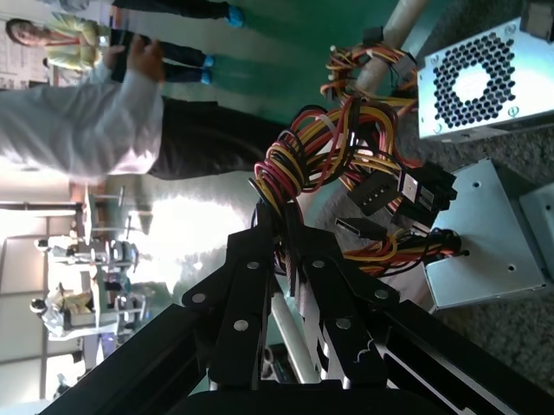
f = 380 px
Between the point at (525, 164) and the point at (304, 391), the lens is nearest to the point at (304, 391).
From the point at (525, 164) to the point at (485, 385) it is 359 millimetres.
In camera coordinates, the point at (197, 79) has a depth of 2739 millimetres.
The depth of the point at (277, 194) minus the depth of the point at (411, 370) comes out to 69 millimetres.
